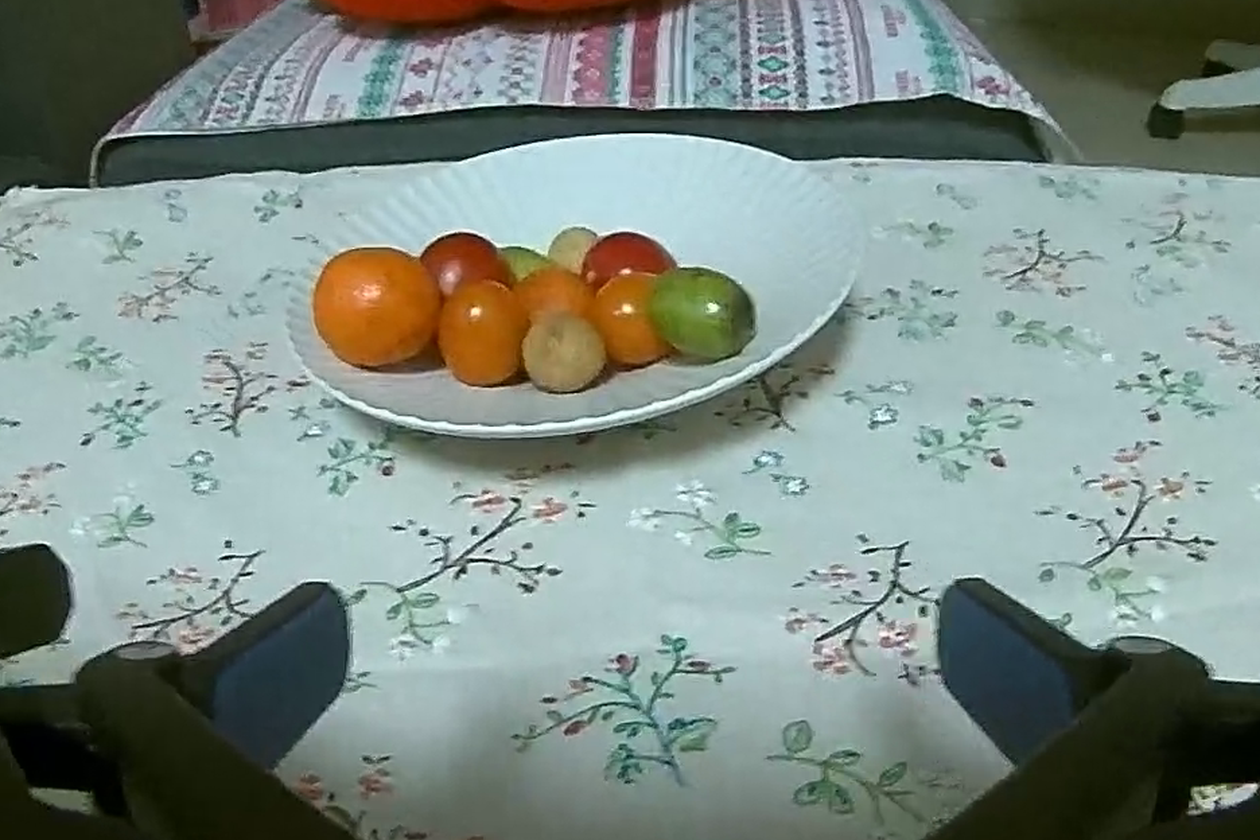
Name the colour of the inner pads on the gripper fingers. Dark blue
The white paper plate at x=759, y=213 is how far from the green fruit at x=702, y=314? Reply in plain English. About 10.2 cm, straight-line.
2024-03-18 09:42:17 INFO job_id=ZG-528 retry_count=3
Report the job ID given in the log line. ZG-528
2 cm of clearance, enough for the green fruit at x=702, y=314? no
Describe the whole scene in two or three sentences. A white plate with a ridged rim holds a group of round orange, red, green and tan fruit-like items on a table covered with a floral cloth. Dark gripper fingers with blue inner pads reach in from the lower left and lower right. Behind the table is a surface covered with a patterned cloth in pink, green and white, with something orange resting on it.
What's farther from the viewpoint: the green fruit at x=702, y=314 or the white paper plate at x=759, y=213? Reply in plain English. The white paper plate, I'd say.
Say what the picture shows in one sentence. The picture shows a plate of colourful round fruit-like items on a cloth-covered table, seen from between two gripper fingers.
